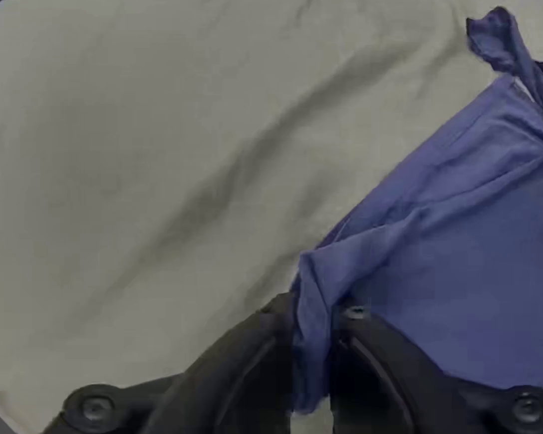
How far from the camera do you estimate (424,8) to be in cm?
28.9

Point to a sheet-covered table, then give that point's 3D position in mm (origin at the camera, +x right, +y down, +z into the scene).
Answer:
[139, 97], at (-116, -97, 214)

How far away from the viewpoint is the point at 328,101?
0.21 metres

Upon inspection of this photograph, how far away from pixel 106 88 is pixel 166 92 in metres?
0.07

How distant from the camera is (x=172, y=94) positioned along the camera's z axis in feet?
0.70

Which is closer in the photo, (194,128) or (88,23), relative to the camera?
(194,128)

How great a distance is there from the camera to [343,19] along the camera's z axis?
26.1cm

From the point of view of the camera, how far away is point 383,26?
0.26 metres

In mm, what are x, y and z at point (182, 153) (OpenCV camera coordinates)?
(-64, -43, 196)

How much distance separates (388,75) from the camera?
23.1 centimetres

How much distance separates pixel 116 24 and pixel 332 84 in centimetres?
28.0

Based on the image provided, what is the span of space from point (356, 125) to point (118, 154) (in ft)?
0.62

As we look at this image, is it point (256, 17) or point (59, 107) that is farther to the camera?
point (256, 17)

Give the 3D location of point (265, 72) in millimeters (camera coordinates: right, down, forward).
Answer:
(-8, -123, 223)

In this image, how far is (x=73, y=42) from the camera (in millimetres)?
254

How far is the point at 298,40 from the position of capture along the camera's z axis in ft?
0.80

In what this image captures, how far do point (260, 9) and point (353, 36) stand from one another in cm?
11.3

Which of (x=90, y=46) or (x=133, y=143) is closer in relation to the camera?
(x=133, y=143)
